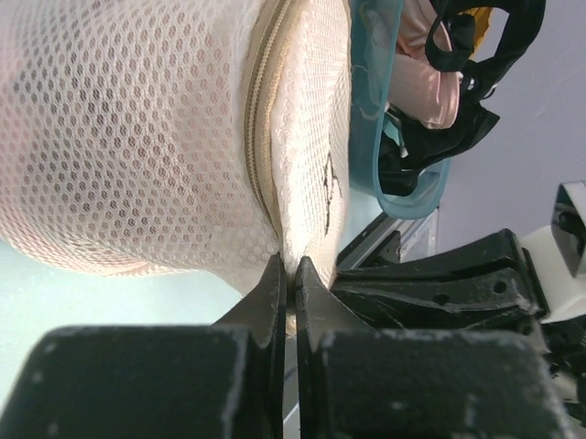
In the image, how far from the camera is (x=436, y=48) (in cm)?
32.6

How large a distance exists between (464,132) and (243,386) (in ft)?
1.61

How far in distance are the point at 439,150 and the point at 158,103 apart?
0.38 meters

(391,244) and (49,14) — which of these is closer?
(49,14)

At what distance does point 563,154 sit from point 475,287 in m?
0.54

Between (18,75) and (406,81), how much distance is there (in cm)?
32.3

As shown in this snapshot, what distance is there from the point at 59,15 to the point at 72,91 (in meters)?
0.03

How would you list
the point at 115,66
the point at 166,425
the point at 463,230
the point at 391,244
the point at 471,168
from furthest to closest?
the point at 463,230, the point at 471,168, the point at 391,244, the point at 115,66, the point at 166,425

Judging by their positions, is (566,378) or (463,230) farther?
(463,230)

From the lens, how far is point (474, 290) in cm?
21.2

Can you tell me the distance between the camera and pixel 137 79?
0.13 metres

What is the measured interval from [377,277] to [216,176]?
14.6cm

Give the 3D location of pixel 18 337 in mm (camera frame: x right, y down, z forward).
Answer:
(-170, 70, 218)

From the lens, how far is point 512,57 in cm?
40.7

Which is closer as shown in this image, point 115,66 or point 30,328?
point 115,66

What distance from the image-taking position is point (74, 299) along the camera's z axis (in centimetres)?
23.8

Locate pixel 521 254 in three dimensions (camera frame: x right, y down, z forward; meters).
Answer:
(0.140, 0.020, 0.220)

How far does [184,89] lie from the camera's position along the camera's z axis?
0.440ft

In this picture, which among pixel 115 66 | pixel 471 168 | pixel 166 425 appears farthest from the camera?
pixel 471 168

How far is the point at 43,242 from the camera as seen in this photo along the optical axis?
0.16 m

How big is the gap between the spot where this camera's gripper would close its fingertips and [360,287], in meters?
0.10

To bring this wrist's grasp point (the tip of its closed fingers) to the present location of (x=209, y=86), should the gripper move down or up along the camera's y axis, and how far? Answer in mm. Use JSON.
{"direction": "up", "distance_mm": 68}

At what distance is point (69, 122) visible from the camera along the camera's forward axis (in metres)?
0.14

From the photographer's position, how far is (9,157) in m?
0.14

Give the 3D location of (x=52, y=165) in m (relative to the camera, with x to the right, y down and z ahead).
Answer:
(-0.098, -0.023, 0.143)

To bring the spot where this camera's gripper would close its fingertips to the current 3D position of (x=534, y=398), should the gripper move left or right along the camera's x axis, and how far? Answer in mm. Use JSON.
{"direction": "right", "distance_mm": 22}

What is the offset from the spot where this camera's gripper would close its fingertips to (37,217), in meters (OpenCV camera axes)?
(-0.109, -0.020, 0.002)
